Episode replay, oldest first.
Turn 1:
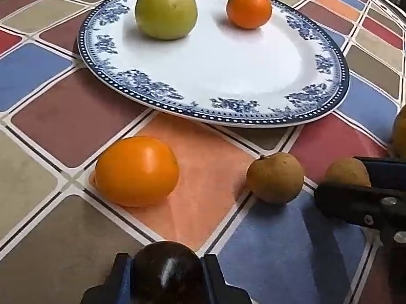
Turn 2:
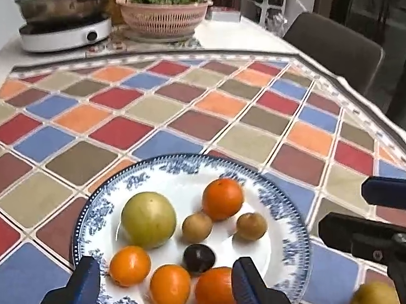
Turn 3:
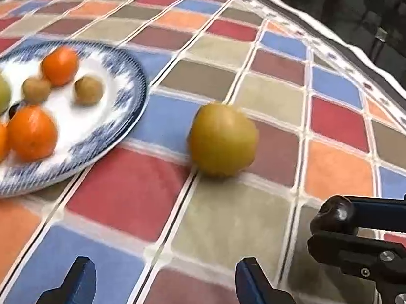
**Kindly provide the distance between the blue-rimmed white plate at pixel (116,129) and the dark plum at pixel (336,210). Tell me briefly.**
Just about 161 mm.

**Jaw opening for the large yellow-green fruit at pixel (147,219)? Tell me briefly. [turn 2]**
Just about 45 mm.

